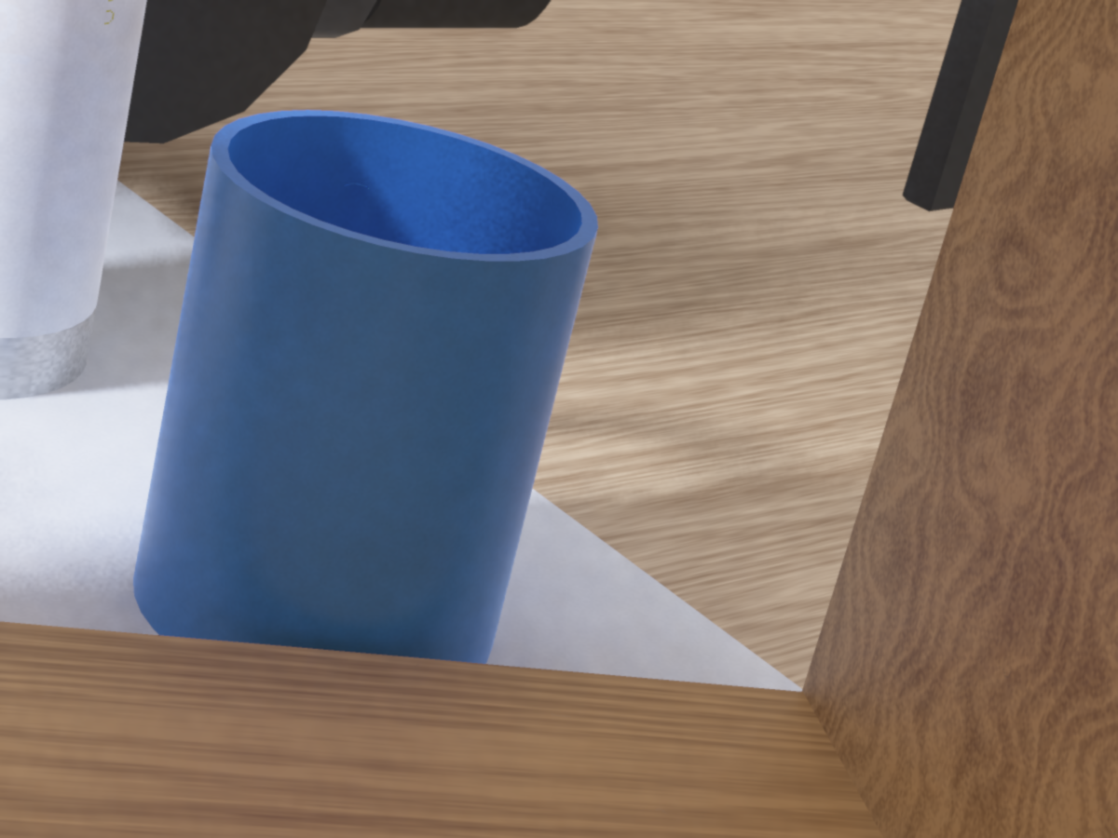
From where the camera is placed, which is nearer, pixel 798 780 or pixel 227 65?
pixel 798 780

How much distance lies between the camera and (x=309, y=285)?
0.413 metres

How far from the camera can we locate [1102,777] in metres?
0.351

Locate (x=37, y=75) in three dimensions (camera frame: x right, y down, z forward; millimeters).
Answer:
(-107, -70, 495)

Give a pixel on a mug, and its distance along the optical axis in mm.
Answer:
(359, 386), 418 mm

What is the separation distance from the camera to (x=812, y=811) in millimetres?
421

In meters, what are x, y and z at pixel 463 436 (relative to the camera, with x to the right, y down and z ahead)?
(-0.017, 0.003, 0.428)

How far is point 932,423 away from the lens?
419mm

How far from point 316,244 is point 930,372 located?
4.28 inches

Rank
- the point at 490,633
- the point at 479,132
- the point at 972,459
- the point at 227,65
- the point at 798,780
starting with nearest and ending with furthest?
1. the point at 972,459
2. the point at 798,780
3. the point at 490,633
4. the point at 227,65
5. the point at 479,132

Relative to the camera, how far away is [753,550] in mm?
545

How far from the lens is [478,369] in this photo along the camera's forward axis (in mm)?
422

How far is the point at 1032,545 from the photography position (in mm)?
379

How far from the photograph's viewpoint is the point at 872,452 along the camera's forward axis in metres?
0.614

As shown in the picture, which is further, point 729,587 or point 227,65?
point 227,65

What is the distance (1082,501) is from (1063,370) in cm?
2.3

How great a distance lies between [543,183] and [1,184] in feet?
0.396

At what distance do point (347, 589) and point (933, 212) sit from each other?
0.427 meters
